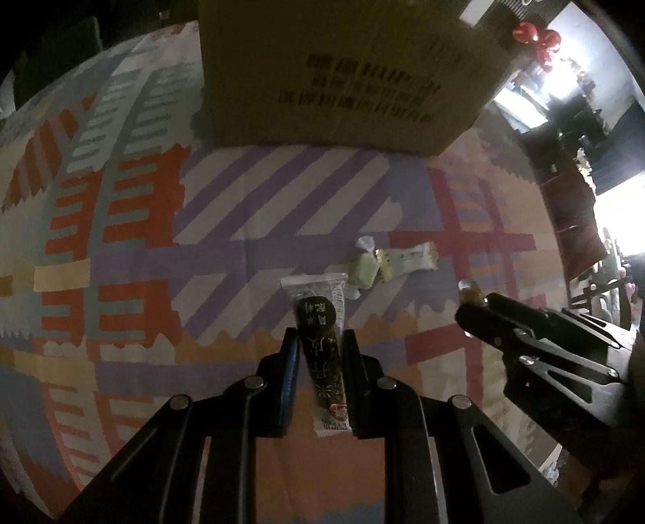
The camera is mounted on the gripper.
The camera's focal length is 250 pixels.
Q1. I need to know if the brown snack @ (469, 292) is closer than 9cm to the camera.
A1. No

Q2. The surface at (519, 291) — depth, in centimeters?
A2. Approx. 23.0cm

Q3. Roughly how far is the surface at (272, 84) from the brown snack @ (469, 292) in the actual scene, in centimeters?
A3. Approx. 19.4cm

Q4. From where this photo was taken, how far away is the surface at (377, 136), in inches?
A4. Approx. 7.7in

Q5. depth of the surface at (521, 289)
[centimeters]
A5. Approx. 23.2cm

